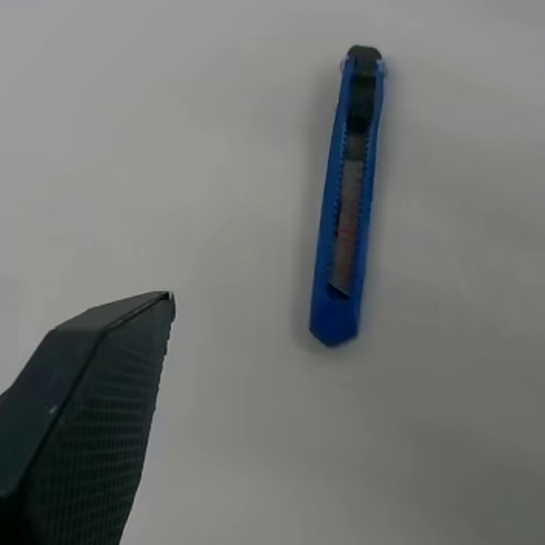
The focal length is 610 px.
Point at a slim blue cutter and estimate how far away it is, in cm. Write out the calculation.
Position in the image: (344, 228)
Edge pixels: (324, 193), (371, 199)
Span in pixels = √((371 - 324)² + (199 - 193)²) = 47 px
Real span ≈ 1.4 cm
Distance = focal length × real span / span in pixels = 610 × 1.4 / 47 = 18.2 cm
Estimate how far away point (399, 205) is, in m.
0.188
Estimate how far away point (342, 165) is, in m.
0.187
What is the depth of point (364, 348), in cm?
16.1
